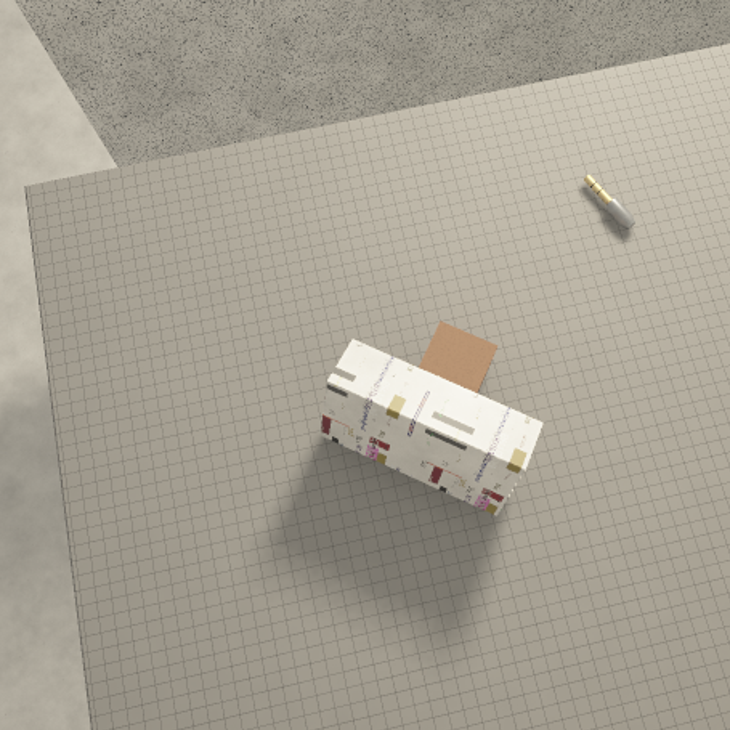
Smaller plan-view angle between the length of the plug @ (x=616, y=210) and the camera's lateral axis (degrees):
53
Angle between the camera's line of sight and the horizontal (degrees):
73
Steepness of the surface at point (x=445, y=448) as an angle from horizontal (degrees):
70
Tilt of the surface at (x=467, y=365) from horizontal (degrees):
0
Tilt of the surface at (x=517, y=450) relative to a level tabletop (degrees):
20
